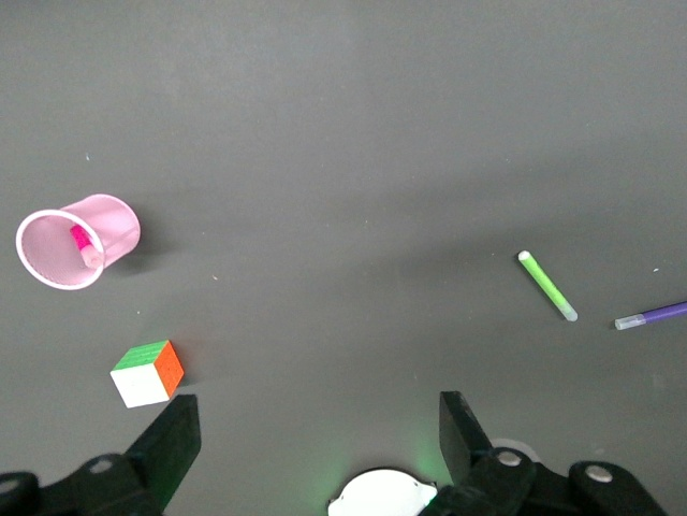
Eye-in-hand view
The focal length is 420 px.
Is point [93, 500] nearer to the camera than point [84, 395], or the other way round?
Point [93, 500].
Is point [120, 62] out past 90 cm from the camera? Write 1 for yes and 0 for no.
0
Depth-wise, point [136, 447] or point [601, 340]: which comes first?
Point [136, 447].
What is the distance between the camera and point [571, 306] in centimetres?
Approximately 58.5 cm.
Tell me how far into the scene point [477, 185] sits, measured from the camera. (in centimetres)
Approximately 52.1 cm.
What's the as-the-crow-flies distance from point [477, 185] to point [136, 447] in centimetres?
Approximately 48.5 cm.
